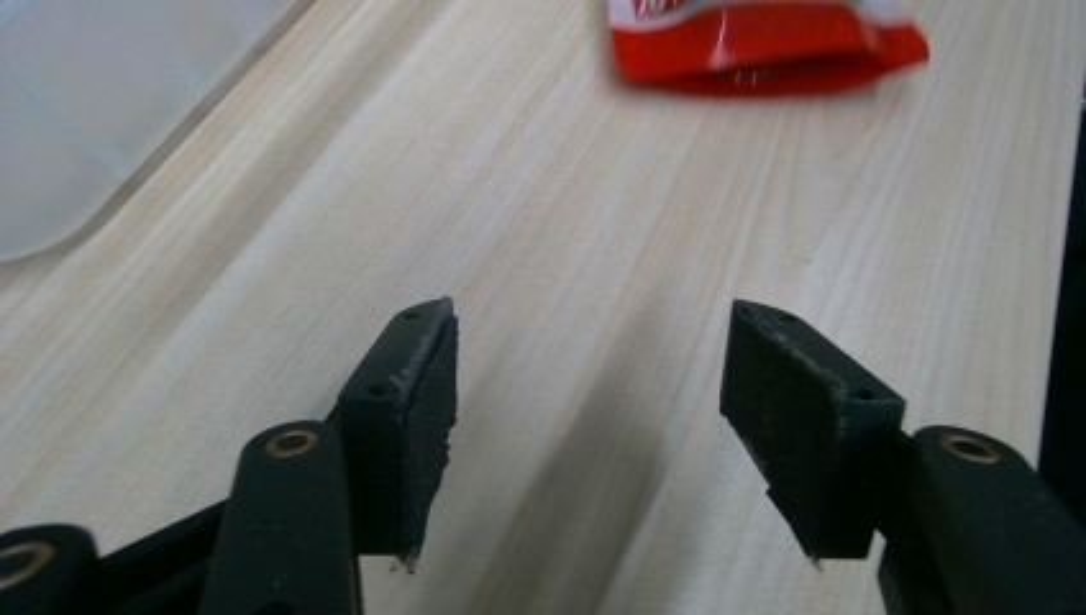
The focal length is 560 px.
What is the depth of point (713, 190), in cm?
14.9
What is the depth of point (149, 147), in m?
0.126
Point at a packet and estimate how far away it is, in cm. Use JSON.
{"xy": [713, 47], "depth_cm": 15.4}
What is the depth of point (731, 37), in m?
0.154
